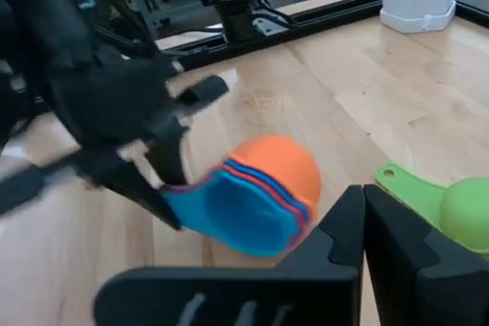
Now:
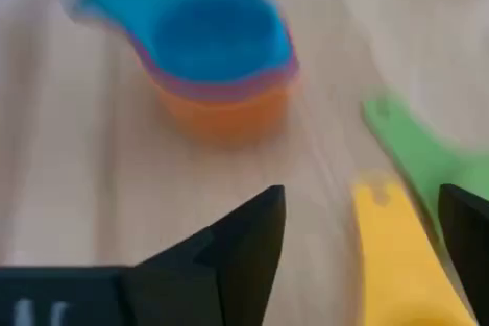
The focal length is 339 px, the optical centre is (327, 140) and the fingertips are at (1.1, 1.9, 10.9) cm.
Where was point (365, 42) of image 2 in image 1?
[366, 133]
